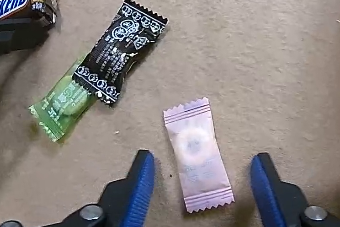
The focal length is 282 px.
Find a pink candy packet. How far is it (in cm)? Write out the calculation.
Location: (198, 160)
Endpoints: (185, 104), (211, 208)
Apparent size = sqrt((211 - 185)**2 + (208 - 104)**2) = 107 px
True size ~ 4.9 cm
Distance from the camera = focal length * true size / apparent size = 282 * 4.9 / 107 = 12.9 cm
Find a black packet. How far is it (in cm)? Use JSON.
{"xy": [119, 50], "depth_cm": 13.2}
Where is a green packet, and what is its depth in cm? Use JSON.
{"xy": [63, 105], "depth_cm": 13.2}
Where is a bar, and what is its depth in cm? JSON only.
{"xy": [19, 4], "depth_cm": 13.4}
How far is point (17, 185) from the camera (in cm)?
13.0
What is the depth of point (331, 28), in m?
0.13
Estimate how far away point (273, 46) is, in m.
0.13
